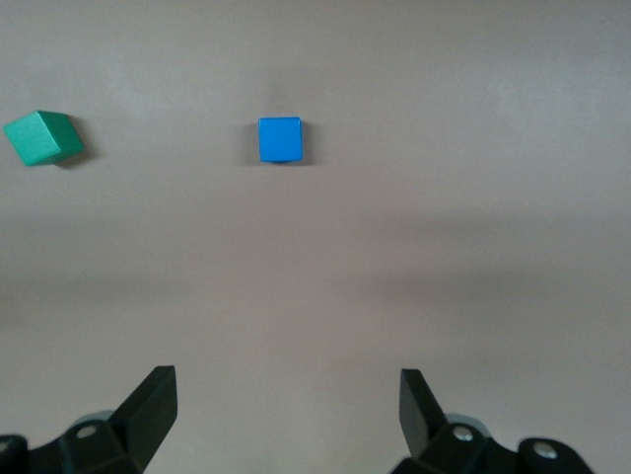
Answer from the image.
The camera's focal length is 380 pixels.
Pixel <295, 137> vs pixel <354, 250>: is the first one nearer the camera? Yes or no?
Yes
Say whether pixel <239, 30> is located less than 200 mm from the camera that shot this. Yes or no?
No
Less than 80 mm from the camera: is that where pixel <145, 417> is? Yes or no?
No
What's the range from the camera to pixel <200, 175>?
~501 mm
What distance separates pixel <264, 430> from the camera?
~599 mm
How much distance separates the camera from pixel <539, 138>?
~497 mm
